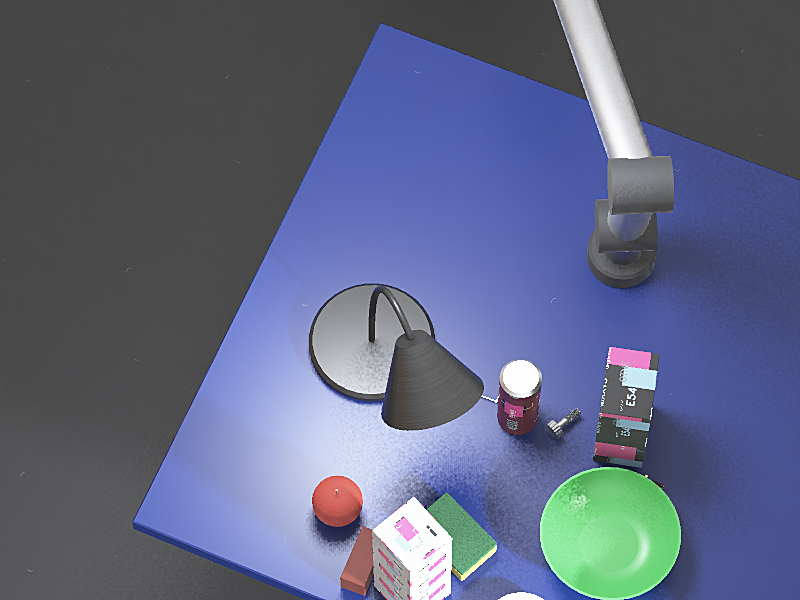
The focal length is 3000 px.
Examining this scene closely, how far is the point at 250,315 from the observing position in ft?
12.90

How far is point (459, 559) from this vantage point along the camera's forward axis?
3.76 metres

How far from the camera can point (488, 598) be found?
3769 mm

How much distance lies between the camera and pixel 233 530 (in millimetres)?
3808

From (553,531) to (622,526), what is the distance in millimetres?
91

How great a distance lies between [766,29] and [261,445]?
1369 millimetres

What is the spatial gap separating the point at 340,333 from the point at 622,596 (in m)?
0.51

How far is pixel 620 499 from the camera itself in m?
3.81

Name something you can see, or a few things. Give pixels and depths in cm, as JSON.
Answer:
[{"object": "box", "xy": [412, 555], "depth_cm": 357.5}, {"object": "bolt", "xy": [561, 424], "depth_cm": 384.7}]

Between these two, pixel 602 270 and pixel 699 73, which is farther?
pixel 699 73

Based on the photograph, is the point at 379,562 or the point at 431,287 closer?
the point at 379,562

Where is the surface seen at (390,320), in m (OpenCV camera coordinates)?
(-0.012, 0.027, 3.907)

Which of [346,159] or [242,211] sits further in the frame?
[242,211]

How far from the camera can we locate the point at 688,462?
384.3 cm

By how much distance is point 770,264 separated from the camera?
395.7cm

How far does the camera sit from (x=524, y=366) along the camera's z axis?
3.75 meters

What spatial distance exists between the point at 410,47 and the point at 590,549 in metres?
0.76

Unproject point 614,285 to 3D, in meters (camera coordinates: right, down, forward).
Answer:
(0.282, -0.019, 3.936)
